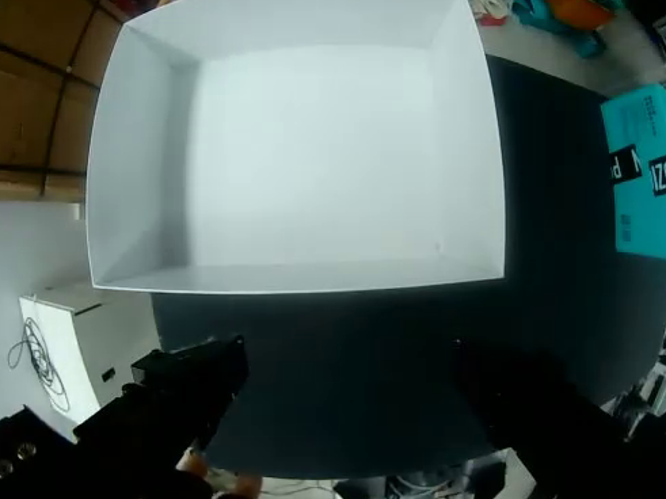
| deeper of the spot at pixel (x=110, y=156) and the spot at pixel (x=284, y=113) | the spot at pixel (x=284, y=113) |
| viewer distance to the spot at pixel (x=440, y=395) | 14 in |
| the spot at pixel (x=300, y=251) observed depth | 13 in |
